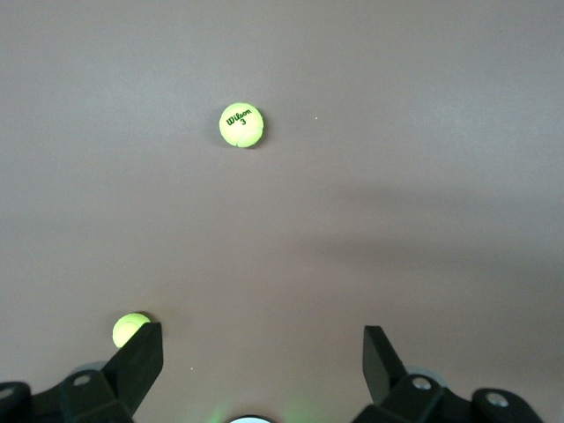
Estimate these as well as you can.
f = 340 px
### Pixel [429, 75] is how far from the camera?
roughly 21.8 inches

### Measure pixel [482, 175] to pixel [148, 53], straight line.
roughly 23.5 inches

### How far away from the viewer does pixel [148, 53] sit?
roughly 21.5 inches

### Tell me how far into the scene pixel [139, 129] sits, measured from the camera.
roughly 22.5 inches

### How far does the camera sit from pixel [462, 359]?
roughly 26.1 inches

